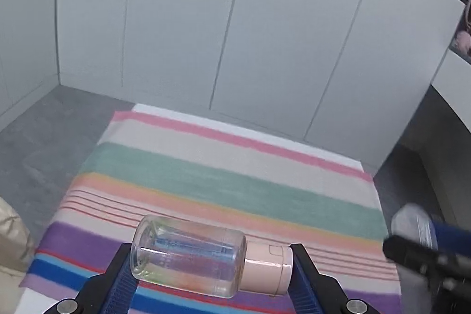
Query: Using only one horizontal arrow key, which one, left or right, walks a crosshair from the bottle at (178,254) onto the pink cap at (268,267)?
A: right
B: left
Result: A
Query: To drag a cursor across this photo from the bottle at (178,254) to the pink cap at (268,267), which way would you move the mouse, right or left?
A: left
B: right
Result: B
